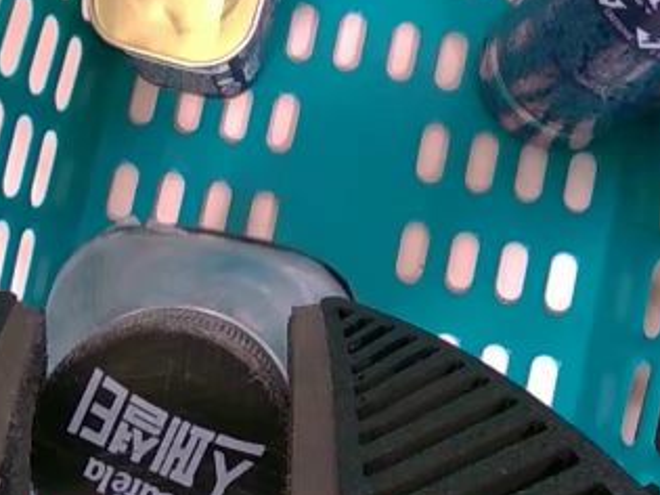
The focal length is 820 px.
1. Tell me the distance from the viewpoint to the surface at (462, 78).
About 30.7 centimeters
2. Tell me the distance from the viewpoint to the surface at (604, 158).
About 30.9 centimeters
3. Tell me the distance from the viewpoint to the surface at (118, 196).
About 29.6 centimeters
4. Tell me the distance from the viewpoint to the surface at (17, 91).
About 23.7 centimeters
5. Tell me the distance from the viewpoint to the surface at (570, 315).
About 30.3 centimeters
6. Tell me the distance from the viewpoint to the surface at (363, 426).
About 9.6 centimeters
